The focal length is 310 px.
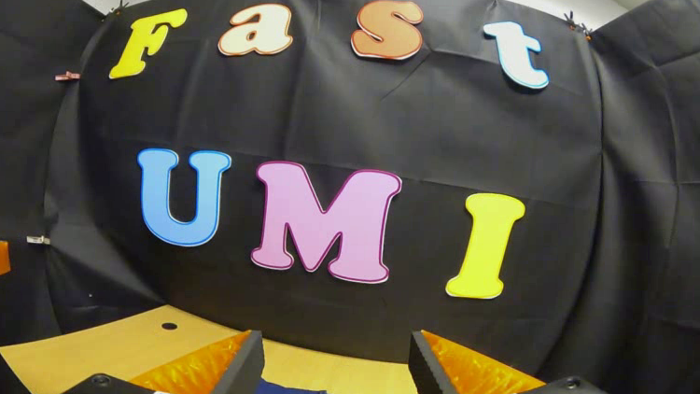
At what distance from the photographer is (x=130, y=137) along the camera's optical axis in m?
0.736

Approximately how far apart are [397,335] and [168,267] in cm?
72.5

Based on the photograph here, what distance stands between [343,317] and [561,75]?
1098 mm

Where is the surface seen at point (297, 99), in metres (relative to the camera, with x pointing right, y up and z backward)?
(-0.142, 0.304, -0.775)

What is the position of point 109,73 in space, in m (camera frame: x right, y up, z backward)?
(-0.833, 0.500, -0.710)

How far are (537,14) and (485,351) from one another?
131.6 cm

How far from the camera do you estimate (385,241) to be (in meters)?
0.742

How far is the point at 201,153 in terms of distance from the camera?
2.526 ft

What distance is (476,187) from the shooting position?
2.385 ft

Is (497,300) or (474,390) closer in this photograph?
(474,390)

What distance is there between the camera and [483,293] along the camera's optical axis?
71.0 centimetres

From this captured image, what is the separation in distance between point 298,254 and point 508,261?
1.858 ft

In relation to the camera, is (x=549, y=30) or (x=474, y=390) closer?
(x=474, y=390)

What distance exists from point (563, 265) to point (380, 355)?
0.618 meters

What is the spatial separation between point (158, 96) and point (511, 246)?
1150 millimetres

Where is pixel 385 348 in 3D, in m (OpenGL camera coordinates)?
(0.109, -0.497, -0.764)

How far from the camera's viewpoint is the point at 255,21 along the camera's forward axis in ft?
2.638

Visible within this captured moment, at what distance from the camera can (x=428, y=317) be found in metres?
0.735

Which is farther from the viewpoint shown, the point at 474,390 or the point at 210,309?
the point at 210,309

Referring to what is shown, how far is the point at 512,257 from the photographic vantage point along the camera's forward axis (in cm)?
71.3

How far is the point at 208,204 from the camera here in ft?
2.538
